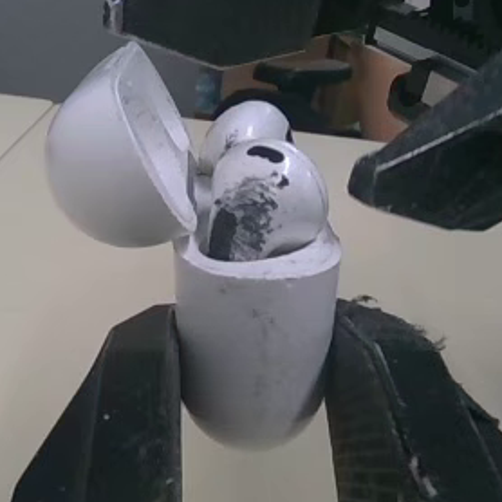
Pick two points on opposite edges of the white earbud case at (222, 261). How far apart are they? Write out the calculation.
Real span ≈ 4.8 cm
Endpoints: (99, 66), (315, 408)
Span in pixels = √((315 − 99)² + (408 − 66)²) = 404 px
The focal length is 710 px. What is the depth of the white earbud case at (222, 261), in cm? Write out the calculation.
Depth = focal length × real span / span in pixels = 710 × 4.8 / 404 = 8.4 cm
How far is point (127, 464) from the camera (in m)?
0.065
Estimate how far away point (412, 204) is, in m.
0.096
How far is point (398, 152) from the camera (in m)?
0.092
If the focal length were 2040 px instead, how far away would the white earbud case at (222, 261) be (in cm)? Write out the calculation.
Depth = focal length × real span / span in pixels = 2040 × 4.8 / 404 = 24.2 cm
